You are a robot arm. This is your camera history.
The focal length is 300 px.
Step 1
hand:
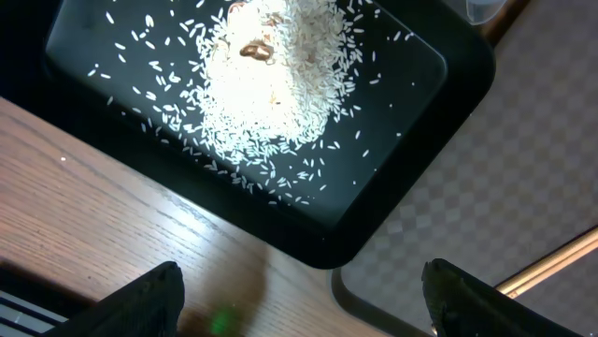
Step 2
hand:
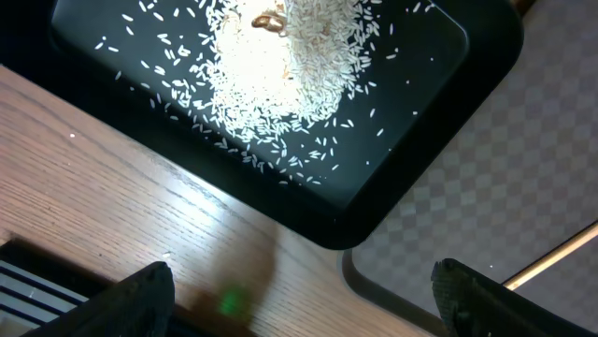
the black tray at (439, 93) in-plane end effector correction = right by 100 millimetres, up by 25 millimetres
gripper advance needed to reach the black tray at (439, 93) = 149 millimetres
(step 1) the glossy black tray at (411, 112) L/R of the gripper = right
